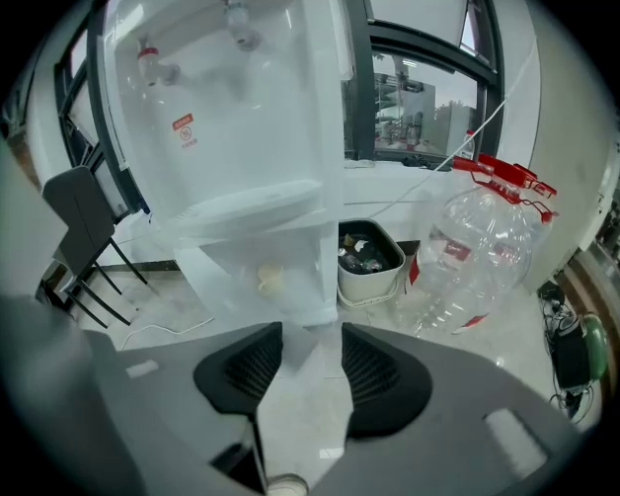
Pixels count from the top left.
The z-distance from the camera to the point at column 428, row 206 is 47.1 cm.
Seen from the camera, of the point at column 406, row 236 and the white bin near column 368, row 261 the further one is the point at column 406, row 236.
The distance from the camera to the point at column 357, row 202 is 51.5 cm.
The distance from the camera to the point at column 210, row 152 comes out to 15.5 cm.
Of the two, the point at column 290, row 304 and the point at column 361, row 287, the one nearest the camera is the point at column 361, row 287.
